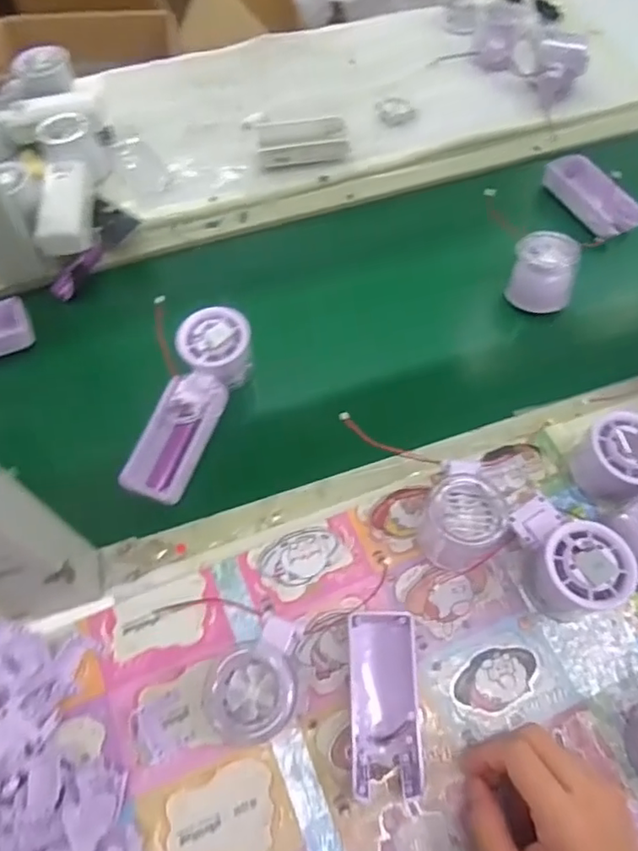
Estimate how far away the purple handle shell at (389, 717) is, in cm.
38.6
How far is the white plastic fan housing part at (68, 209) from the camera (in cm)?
59.2
